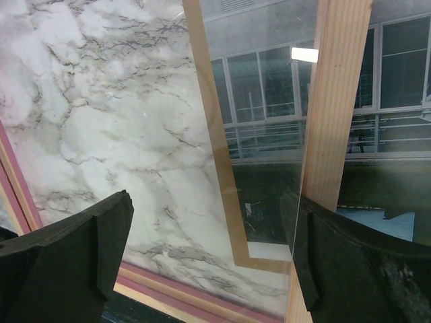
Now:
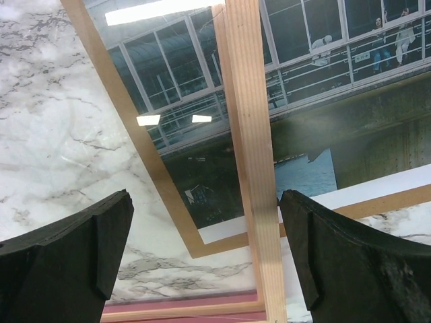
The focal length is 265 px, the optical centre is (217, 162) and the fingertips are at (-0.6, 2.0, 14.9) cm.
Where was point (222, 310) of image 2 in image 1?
out of view
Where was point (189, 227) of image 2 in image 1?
[240, 236]
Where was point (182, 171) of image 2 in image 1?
[248, 184]
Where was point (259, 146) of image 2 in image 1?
[325, 186]
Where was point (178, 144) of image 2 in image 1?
[251, 159]
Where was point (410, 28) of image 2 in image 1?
out of view
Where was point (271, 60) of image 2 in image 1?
[371, 103]
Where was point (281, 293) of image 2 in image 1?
out of view
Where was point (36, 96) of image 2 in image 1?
[145, 86]
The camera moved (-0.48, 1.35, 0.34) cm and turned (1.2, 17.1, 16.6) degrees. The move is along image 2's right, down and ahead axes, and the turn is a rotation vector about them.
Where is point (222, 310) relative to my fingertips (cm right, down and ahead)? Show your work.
In image 1: out of view, so can't triangulate
Depth ≈ 22.3 cm
Right of the camera = (x - centre x) × depth / focal length = (222 - 217) × 22.3 / 265 = 0.4 cm
Down from the camera = (y - centre y) × depth / focal length = (310 - 162) × 22.3 / 265 = 12.5 cm
From the fingertips = (right, down, depth) - fingertips = (0.4, 12.5, 22.3) - (-0.6, 2.0, 14.9) = (1.0, 10.5, 7.4) cm
Would closing now pinch that exact spot? no
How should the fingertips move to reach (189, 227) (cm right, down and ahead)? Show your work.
In image 1: (240, 236)
Lens distortion: small
Corrected for the turn = (240, 236) rotated by (-1.2, -17.1, -16.6) degrees = (183, 244)
Shift in y = 244 - 227 = 17 px
Pixels from centre = 244 - 162 = 82 px
Depth = (focal length × move down - pixels from centre × move ahead) / shift = (265 × 1.35 - 82 × 0.34) / 17 = (357.75 - 27.88) / 17 = 329.87 / 17 = 19.4 cm
Right of the camera = (x - centre x) × depth / focal length = (189 - 217) × 19.4 / 265 = -2.0 cm
Down from the camera = (y - centre y) × depth / focal length = (227 - 162) × 19.4 / 265 = 4.8 cm
From the fingertips = (right, down, depth) - fingertips = (-2.0, 4.8, 19.4) - (-0.6, 2.0, 14.9) = (-1.4, 2.8, 4.5) cm
Would closing now pinch that exact spot? no
